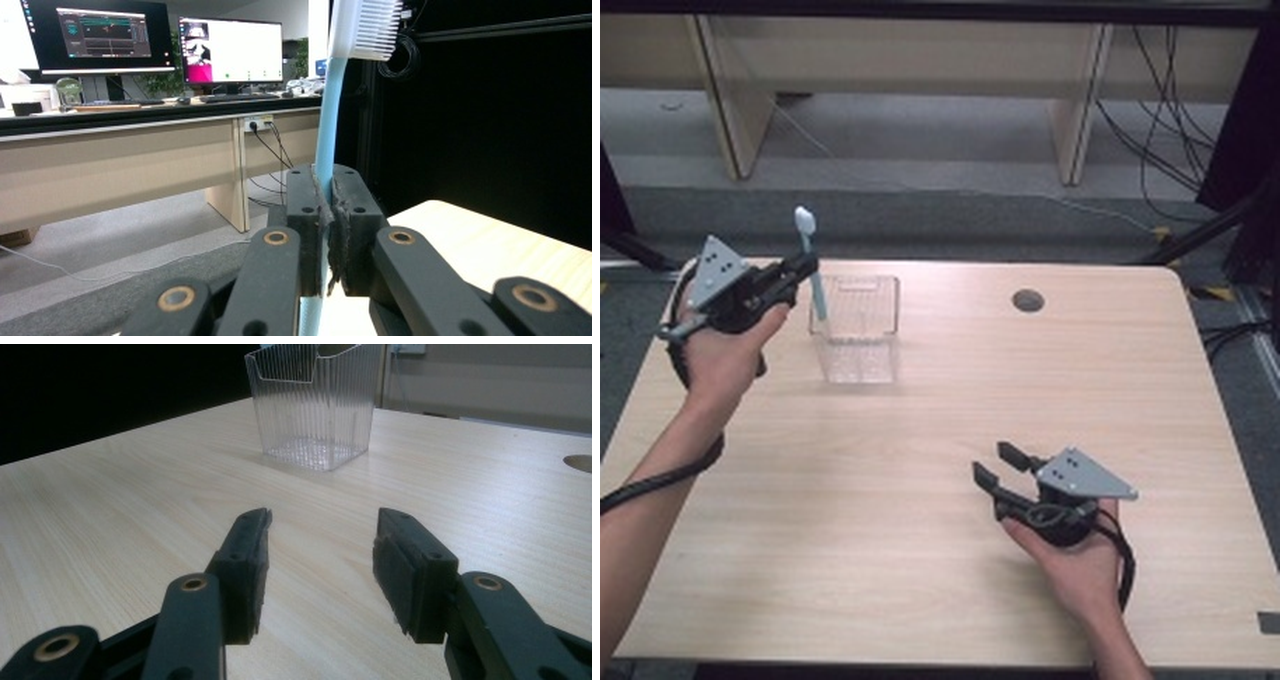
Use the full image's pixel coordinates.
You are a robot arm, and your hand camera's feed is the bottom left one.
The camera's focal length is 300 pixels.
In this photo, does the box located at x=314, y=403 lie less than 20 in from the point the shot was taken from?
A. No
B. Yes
B
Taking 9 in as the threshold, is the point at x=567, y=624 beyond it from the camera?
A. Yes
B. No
B
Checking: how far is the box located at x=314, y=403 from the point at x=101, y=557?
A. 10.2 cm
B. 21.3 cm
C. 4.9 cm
B
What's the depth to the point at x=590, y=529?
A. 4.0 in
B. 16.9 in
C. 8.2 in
C
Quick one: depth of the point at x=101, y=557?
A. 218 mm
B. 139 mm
A
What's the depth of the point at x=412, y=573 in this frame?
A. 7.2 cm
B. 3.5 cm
A
